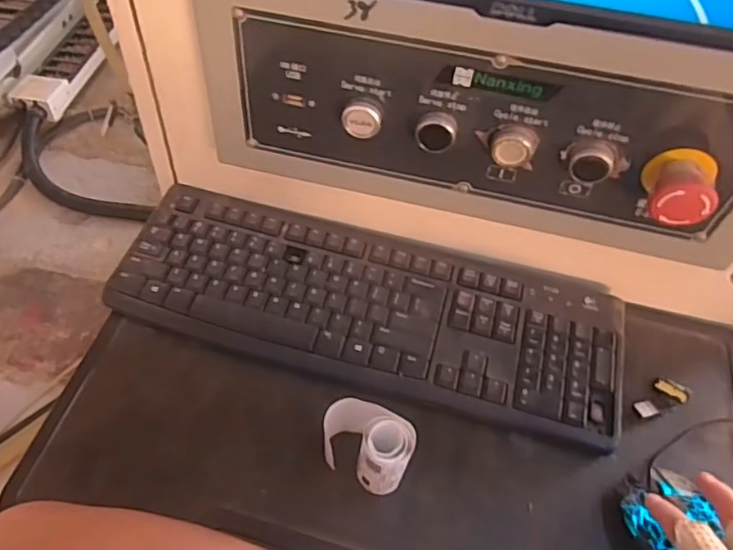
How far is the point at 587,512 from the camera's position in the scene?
45.1 cm

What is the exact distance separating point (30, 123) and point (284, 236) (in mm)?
1897

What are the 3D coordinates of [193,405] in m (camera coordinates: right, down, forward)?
(-0.139, 0.105, 0.469)

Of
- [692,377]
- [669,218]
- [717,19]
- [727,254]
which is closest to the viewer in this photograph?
[717,19]

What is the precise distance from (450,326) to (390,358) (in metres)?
0.061

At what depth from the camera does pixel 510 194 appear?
1.553 ft

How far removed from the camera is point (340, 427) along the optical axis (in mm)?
461

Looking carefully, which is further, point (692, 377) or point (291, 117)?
point (692, 377)

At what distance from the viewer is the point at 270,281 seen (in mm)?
524

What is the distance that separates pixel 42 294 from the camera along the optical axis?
5.813 ft

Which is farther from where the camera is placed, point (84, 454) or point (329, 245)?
point (329, 245)

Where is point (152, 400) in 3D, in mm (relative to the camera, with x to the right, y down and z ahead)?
(-172, 101, 467)

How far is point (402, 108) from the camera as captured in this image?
1.423 feet

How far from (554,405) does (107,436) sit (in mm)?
347

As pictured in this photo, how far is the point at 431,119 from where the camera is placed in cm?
42.9

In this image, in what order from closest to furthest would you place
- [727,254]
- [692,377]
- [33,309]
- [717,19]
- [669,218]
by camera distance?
1. [717,19]
2. [669,218]
3. [727,254]
4. [692,377]
5. [33,309]

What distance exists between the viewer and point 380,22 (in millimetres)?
385

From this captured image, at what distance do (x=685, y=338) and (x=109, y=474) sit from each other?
495 mm

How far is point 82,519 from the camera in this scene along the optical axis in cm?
34.8

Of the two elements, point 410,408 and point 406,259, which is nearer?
point 410,408

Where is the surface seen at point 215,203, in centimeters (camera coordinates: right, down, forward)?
(-14.8, -7.0, 57.4)

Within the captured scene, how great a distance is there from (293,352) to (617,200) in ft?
0.909

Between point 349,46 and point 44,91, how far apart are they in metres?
2.071
